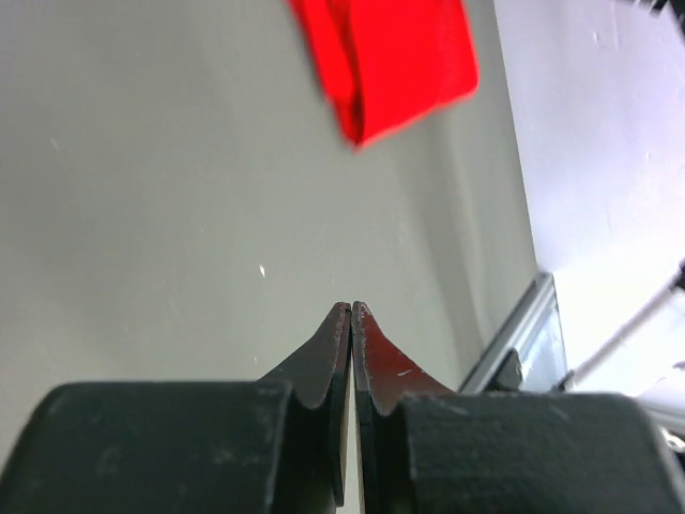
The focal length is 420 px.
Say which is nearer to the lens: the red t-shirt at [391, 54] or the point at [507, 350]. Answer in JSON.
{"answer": "red t-shirt at [391, 54]"}
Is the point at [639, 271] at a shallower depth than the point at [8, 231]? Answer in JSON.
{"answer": false}
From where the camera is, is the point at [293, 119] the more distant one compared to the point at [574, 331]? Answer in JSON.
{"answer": false}
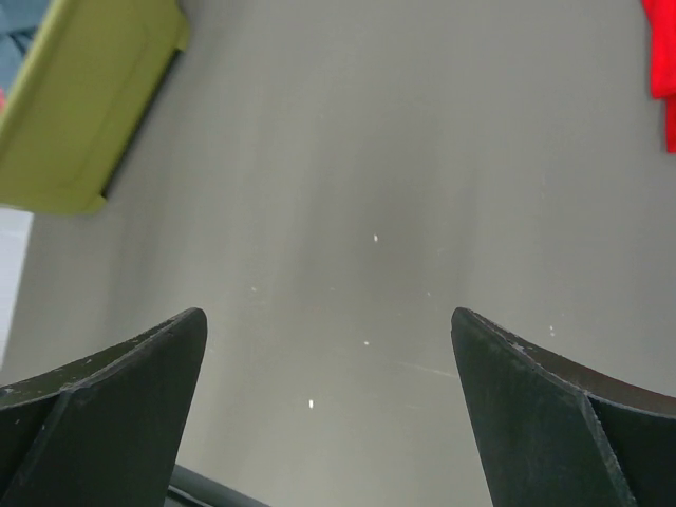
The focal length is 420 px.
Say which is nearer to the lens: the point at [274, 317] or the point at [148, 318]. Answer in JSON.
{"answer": "point at [274, 317]"}
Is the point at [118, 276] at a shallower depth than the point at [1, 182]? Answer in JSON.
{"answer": false}
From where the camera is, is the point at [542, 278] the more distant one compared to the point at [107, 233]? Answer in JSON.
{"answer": false}
